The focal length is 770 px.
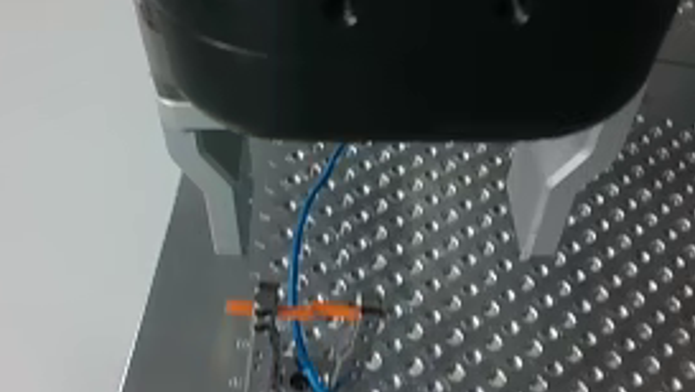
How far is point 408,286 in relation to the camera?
402 mm

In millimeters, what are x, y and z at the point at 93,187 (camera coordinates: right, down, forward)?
(-143, -5, 433)

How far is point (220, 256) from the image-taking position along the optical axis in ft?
1.30

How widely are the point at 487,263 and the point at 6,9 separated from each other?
37.6 cm

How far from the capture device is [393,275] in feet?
1.33

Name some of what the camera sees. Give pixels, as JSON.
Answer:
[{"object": "orange clip", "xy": [293, 311]}]

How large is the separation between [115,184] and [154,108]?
7.1cm

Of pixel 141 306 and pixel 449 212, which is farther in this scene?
pixel 449 212

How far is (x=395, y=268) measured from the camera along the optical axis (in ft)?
1.34

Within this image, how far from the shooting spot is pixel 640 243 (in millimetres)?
447

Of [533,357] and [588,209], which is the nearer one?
[533,357]

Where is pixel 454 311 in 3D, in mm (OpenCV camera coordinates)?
(55, 59, 396)

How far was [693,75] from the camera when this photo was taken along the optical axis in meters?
0.56

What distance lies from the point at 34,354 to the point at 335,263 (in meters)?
0.15

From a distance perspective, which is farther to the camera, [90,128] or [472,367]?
[90,128]

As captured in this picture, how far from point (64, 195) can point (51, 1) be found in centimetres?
19.6

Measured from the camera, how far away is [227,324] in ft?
1.22

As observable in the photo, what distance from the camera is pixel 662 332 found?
0.41 meters
